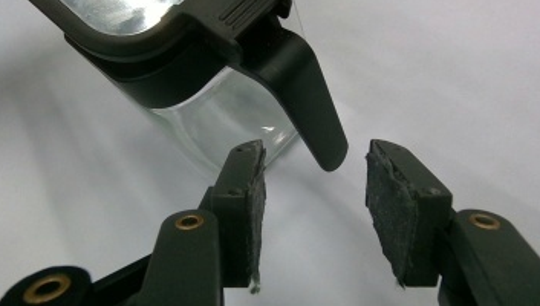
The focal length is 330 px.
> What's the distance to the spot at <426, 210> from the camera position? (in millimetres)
Maybe 70 millimetres.
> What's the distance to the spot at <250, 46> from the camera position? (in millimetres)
Maybe 100 millimetres.
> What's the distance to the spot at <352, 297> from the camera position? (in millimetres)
Maybe 127 millimetres.
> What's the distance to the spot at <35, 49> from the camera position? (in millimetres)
Maybe 313 millimetres.
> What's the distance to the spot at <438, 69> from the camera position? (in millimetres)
Maybe 166 millimetres.
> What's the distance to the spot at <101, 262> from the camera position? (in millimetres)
Maybe 172 millimetres.
